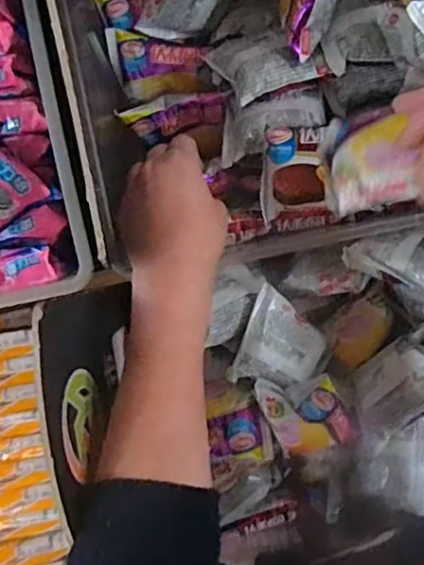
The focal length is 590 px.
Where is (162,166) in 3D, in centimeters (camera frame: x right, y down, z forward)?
(-3.4, -8.4, 42.2)

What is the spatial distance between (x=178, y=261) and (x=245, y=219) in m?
0.110

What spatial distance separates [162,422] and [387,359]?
0.692 ft

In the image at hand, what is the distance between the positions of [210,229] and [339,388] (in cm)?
20.6

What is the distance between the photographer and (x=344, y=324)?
52.8 centimetres

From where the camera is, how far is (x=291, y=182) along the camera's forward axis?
0.455 meters

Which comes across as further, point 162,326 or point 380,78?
point 380,78

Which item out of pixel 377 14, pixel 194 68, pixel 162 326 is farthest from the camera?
pixel 194 68

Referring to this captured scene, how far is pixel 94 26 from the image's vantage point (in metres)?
0.514

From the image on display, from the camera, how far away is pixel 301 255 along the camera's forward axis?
0.514m

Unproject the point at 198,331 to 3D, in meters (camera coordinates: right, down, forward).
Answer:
(-0.007, 0.031, 0.388)

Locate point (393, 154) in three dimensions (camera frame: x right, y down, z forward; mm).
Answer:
(109, -77, 344)

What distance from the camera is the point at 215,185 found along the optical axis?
490 mm

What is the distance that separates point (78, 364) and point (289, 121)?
24.8 cm

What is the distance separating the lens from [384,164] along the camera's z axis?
1.135 ft

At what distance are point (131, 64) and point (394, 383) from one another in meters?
0.349

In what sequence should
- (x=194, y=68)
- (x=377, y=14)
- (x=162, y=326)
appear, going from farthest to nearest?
(x=194, y=68), (x=377, y=14), (x=162, y=326)

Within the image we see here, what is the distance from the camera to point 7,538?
49.1 cm

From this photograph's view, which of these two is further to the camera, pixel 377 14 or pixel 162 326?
pixel 377 14

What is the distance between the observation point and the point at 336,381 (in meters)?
0.526

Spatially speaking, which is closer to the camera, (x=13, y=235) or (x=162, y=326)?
(x=162, y=326)

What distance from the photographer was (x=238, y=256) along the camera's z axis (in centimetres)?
49.2

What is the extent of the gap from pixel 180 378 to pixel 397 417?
0.677 ft
